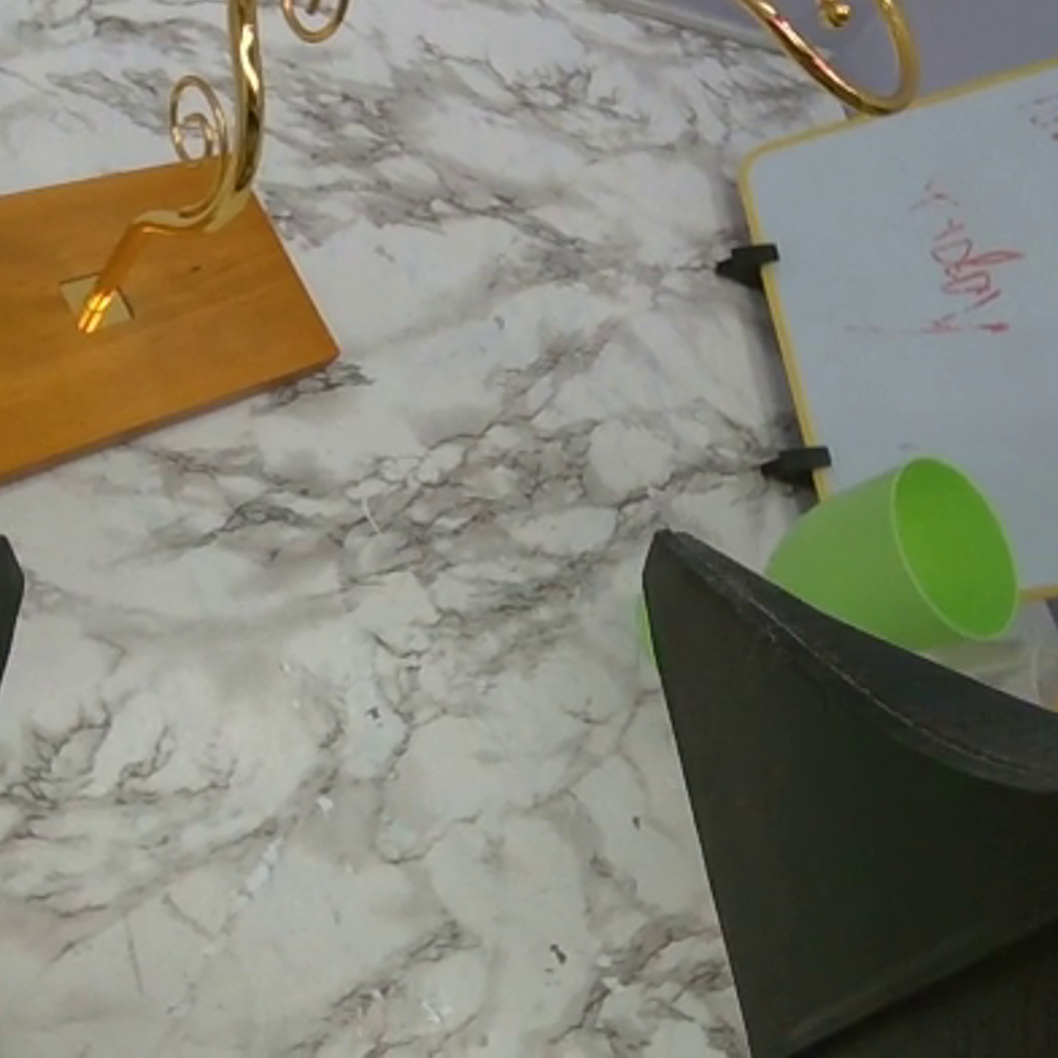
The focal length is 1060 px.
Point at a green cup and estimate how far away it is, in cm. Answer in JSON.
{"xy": [900, 557], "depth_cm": 43.9}
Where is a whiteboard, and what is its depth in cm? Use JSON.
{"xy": [1002, 273], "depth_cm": 66.2}
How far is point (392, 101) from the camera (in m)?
0.65
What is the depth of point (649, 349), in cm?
67.1
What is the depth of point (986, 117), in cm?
70.4
